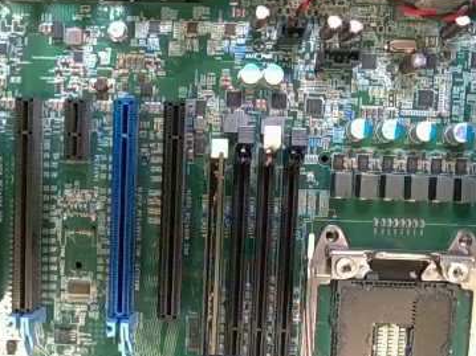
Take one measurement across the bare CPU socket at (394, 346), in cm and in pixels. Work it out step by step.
Real size ≈ 4.9 cm
Edges: (333, 343), (448, 350)
Size in pixels = √((448 - 333)² + (350 - 343)²) = 115 px
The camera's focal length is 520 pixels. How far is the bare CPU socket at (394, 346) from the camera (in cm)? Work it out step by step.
Depth = focal length · real size / size in pixels = 520 · 4.9 / 115 = 22.2 cm
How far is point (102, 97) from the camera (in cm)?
21.8
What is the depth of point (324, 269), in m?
0.218
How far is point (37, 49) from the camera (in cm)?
21.7
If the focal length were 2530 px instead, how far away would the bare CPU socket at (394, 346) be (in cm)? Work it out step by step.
Depth = focal length · real size / size in pixels = 2530 · 4.9 / 115 = 107.8 cm
